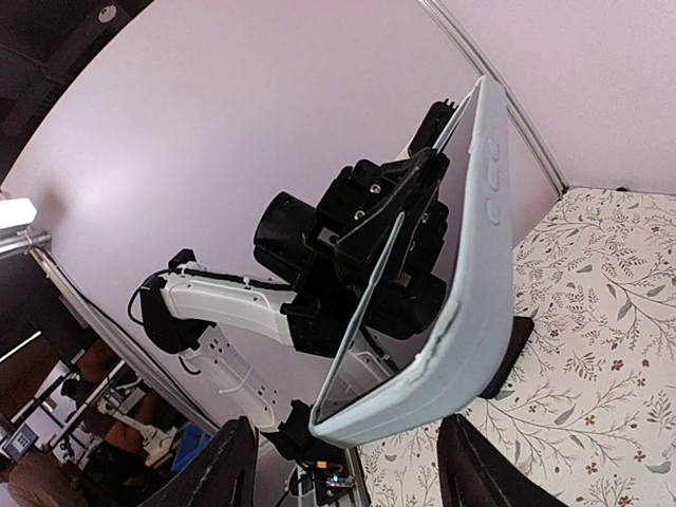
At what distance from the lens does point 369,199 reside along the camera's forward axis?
0.717 ft

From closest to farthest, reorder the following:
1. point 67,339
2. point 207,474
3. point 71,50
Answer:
point 207,474, point 67,339, point 71,50

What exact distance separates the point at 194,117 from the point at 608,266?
797 millimetres

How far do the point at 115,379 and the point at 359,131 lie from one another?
86.7 cm

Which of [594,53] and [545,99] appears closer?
[594,53]

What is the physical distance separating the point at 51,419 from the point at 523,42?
14.903ft

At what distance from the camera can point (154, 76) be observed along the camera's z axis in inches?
24.27

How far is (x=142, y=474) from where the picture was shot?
2.924 metres

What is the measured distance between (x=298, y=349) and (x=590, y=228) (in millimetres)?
567

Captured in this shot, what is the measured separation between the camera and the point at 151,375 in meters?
0.711

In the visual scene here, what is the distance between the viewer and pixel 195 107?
0.644 meters

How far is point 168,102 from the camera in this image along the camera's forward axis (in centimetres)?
63.3

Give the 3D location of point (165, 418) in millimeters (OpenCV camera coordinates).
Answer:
(-746, 715, 1308)

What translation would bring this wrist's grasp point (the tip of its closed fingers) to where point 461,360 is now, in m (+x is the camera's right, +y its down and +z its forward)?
(0.023, -0.031, -0.027)

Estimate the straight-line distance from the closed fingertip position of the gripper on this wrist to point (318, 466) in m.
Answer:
0.553

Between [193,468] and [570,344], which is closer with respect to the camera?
[193,468]

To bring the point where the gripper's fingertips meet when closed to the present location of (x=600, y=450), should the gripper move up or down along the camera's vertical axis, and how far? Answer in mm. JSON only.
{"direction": "down", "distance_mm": 161}

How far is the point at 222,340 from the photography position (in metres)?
0.491

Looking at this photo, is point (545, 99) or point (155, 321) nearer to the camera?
point (155, 321)

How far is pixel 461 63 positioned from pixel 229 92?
1.647 feet

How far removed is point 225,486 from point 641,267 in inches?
22.91

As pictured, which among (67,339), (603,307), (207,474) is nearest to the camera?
(207,474)

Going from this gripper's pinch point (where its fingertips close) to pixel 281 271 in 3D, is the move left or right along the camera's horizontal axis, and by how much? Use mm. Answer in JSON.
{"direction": "left", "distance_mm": 54}

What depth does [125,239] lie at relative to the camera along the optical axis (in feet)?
2.209

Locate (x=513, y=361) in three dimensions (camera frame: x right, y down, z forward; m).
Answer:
(0.260, 0.164, 0.479)

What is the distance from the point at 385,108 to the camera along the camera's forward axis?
0.696 metres

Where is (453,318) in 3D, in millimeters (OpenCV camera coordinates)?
(24, 14, 72)
